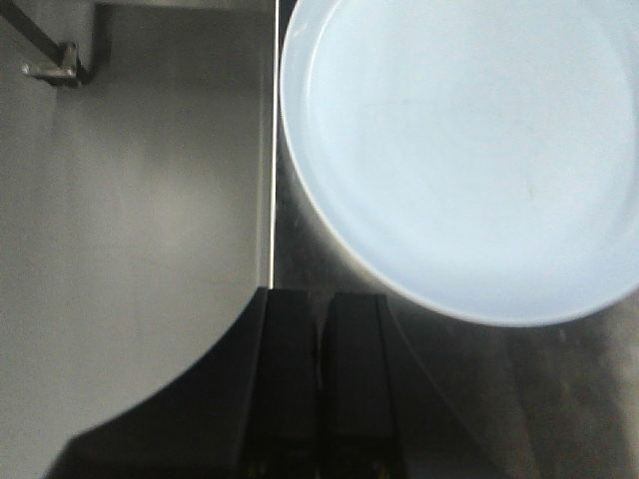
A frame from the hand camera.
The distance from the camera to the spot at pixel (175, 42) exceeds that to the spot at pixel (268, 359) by 0.99 m.
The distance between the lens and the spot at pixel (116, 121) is 1.04 m.
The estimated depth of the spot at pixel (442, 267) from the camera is 0.20 m.
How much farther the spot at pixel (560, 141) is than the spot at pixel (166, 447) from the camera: 0.16 m.
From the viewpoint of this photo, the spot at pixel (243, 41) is 1.08 m away.
